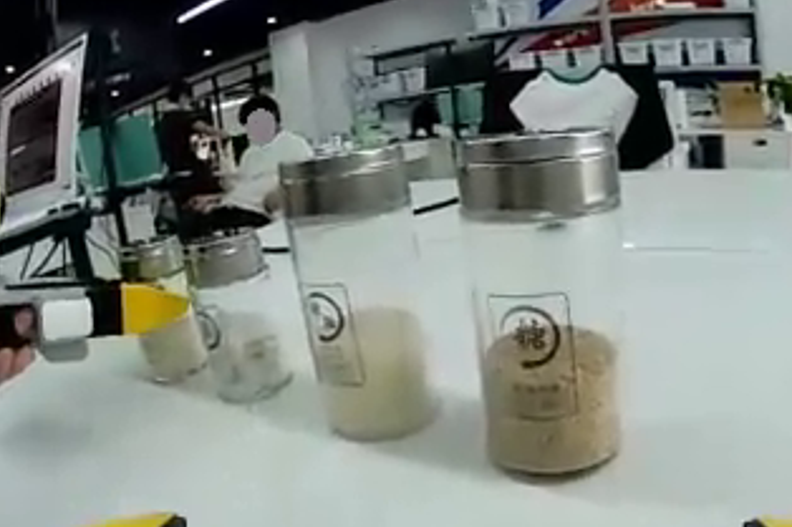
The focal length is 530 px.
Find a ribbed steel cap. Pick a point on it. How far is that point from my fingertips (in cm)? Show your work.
Where the fingertips would meet: at (509, 502), depth: about 12.8 cm
Ribbed steel cap: at (515, 175), depth: about 15.3 cm
Ahead = object depth - fingertip depth = 15.3 - 12.8 = 2.5 cm
Right of the fingertips: about 0.4 cm
Down from the fingertips: about -8.8 cm
Total distance = sqrt(ahead^2 + right^2 + down^2) = sqrt(2.5^2 + 0.4^2 + (-8.8)^2) = 9.2 cm
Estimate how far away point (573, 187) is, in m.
0.153
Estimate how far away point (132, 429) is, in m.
0.243
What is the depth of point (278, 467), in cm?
20.7
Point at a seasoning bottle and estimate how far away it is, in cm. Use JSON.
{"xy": [225, 263], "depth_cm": 24.7}
